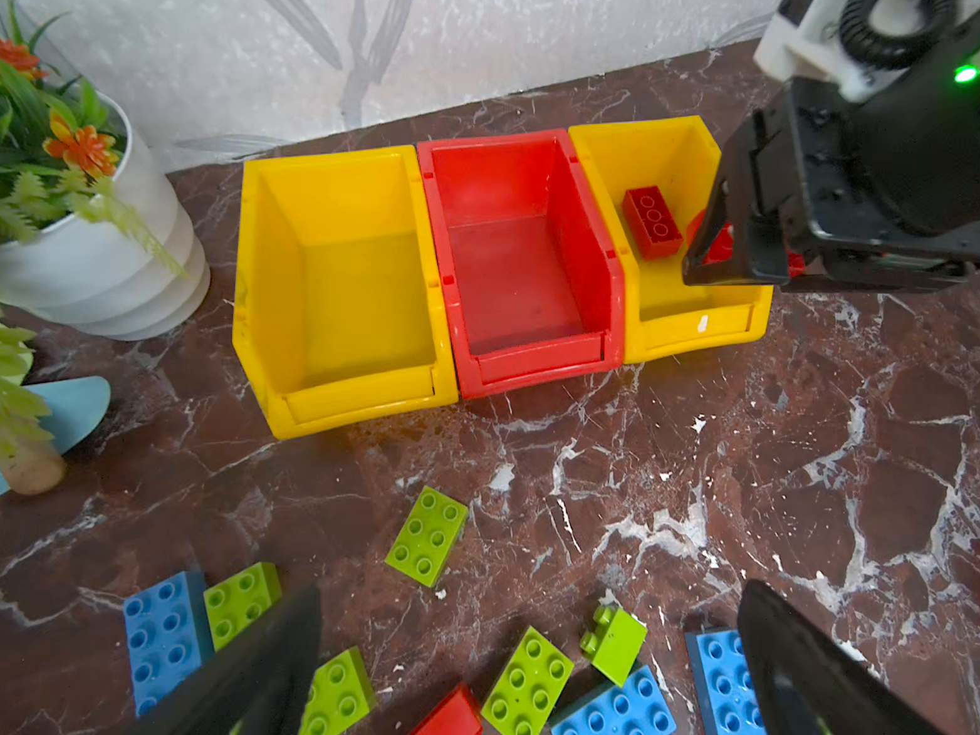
Rotating the image by a half turn, which half holds the blue brick @ (170, 644), right or left?
=> right
If a tool must reach the blue brick @ (170, 644) from the side facing the lime green lego @ (525, 693), is that right or left, from the camera's view?
=> right
Where, left or right, would the yellow bin @ (341, 323) be in a top-bottom flipped copy of the picture?
=> left
For someone standing behind the camera and looking the same way, is the yellow bin @ (341, 323) to their right or left?
=> left
